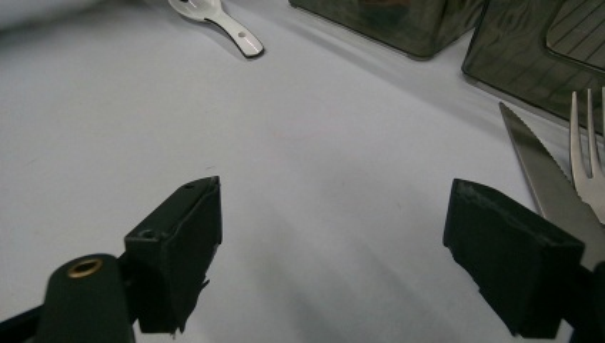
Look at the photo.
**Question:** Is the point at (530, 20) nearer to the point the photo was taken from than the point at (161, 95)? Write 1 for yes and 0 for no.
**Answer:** 1

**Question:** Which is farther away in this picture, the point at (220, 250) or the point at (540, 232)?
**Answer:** The point at (220, 250).

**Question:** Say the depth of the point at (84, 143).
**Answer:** 19.1 centimetres.

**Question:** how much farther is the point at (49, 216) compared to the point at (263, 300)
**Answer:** 3.6 centimetres.

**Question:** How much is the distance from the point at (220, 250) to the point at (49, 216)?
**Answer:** 9.7 centimetres.

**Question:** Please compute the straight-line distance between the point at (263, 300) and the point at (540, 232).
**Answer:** 9.5 centimetres.

